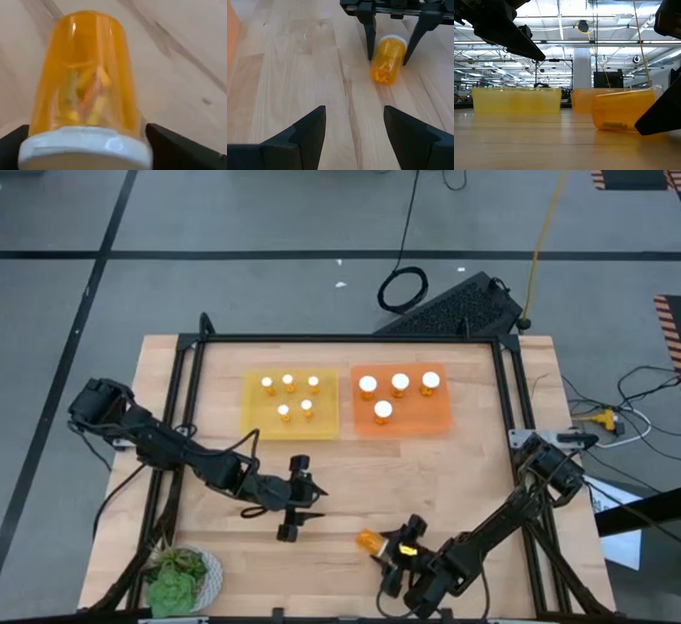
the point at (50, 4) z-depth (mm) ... 168
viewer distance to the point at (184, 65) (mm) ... 146
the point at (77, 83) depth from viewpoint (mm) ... 85
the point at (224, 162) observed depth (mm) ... 76
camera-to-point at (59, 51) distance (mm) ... 97
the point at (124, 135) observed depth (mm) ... 78
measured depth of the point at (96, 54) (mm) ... 94
